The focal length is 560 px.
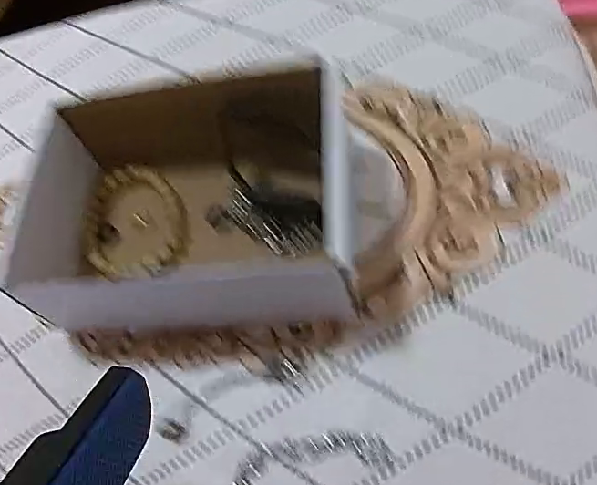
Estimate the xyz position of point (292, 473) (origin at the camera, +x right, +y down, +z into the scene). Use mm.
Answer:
(-6, 112, 257)

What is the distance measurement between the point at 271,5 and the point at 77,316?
28.1cm

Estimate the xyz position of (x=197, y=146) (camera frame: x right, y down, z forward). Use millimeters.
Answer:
(-63, -58, 342)

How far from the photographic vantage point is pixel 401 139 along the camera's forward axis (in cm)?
33.5

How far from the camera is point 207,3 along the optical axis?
44.0 cm

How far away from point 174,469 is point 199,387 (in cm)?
4.6

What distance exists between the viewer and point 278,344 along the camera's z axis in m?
0.290

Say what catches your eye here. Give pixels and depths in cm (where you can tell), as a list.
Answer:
- white cardboard box [192,300]: 26.3 cm
- gold bead bracelet [136,221]
- ornate gold tray [447,187]: 31.2 cm
- silver chain [311,456]

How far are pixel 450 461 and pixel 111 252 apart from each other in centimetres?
22.8

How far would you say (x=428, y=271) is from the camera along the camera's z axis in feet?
0.955

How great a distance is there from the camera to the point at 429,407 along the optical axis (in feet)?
0.847

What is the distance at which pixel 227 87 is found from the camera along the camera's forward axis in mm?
301

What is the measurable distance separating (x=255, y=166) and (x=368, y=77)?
0.099 metres

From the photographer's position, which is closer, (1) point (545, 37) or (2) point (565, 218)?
(2) point (565, 218)

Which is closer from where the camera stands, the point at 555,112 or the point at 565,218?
the point at 565,218

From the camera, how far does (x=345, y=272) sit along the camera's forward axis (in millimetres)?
234

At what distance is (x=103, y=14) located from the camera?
46.8 centimetres

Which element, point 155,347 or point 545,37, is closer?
point 155,347
